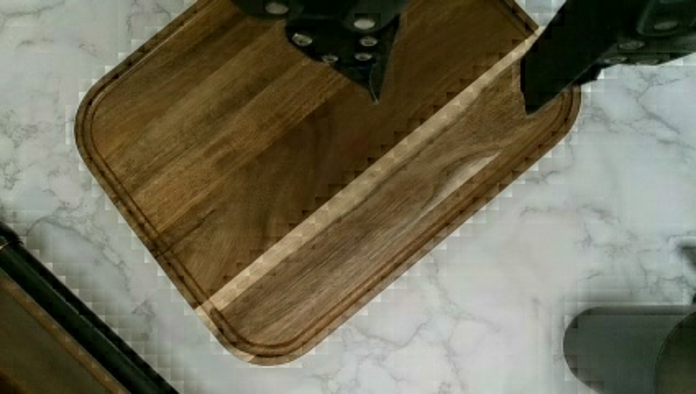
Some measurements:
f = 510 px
**Question:** distance from camera to the marble bench at (532, 247) in inches?
**Answer:** Roughly 17.5 inches

**Question:** Taking depth into account, what's the distance between the wooden tray at (271, 164) and the marble bench at (532, 247) in inches?
**Answer:** Roughly 9.5 inches

**Question:** Give me the range from the camera to the spot at (411, 150). In inches, please.
**Answer:** Roughly 17.6 inches

**Question:** From this vantage point, how far off is the wooden tray at (271, 164) in inches?
**Answer:** Roughly 17.7 inches

**Question:** What's the depth of the spot at (258, 61) in this frame in inches?
**Answer:** Roughly 18.3 inches

**Question:** If I drew a straight line from the spot at (181, 51) to the spot at (411, 150), how long would it be in inches?
**Answer:** Roughly 9.1 inches

